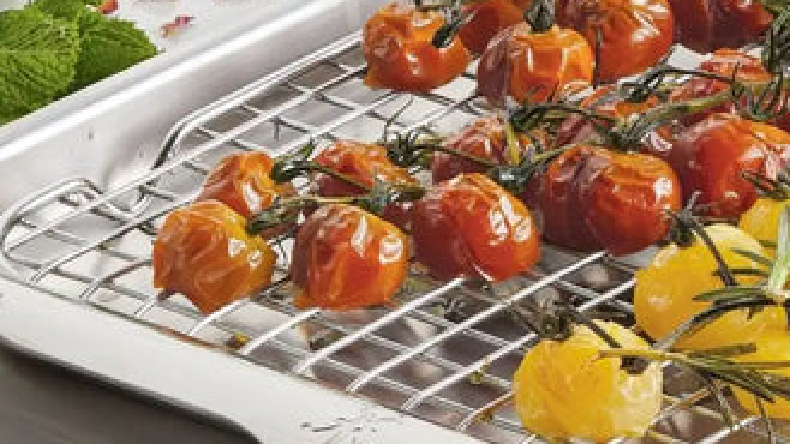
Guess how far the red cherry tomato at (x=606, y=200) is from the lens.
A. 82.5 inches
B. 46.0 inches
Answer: B
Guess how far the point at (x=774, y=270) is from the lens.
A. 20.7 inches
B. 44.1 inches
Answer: B
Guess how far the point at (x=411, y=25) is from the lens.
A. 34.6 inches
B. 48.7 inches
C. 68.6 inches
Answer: B
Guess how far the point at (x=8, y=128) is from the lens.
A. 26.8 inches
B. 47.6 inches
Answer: B
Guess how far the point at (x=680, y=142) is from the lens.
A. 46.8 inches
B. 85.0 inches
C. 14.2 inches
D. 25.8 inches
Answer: A
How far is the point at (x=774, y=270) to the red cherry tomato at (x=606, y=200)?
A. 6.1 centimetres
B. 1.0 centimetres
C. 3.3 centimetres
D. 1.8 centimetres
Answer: A
